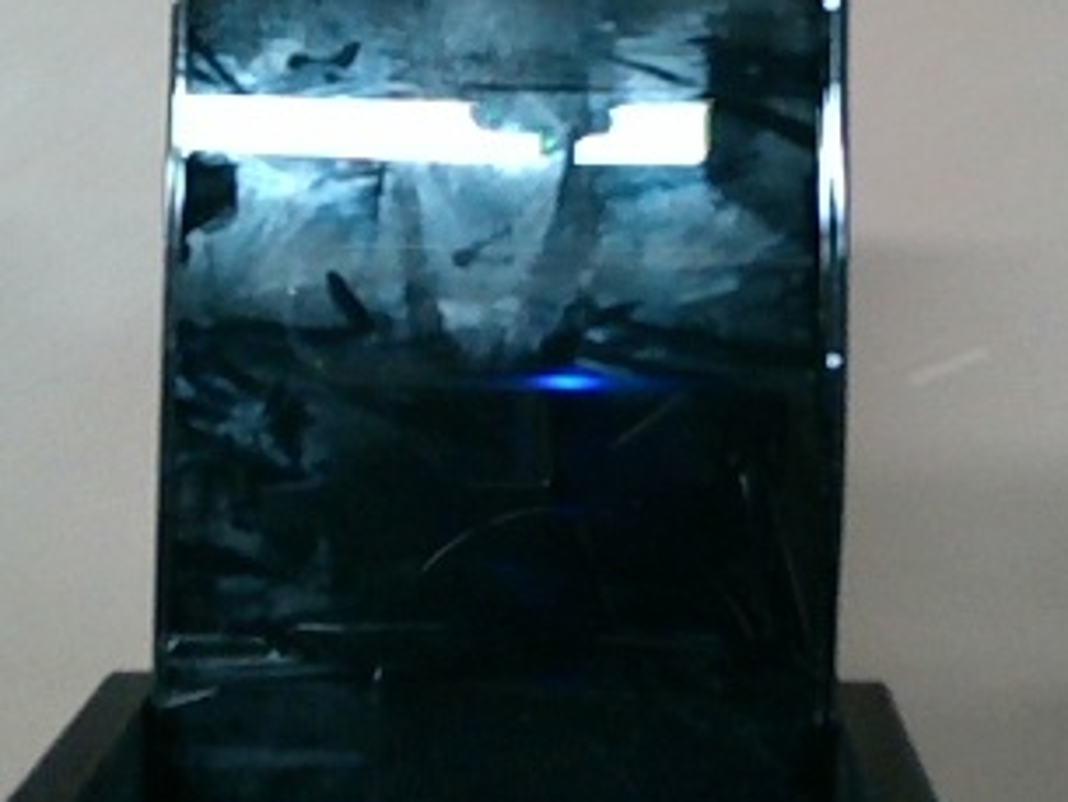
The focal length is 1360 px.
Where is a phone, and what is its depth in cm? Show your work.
Pixel: (505, 348)
Opposite edges: (163, 434), (838, 445)
Size in the image = √((838 - 163)² + (445 - 434)²) = 675 px
Physical size ≈ 7.4 cm
Distance = focal length · physical size / size in the image = 1360 · 7.4 / 675 = 14.9 cm
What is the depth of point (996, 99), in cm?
32.4
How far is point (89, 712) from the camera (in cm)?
14.2
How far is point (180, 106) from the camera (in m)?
0.152
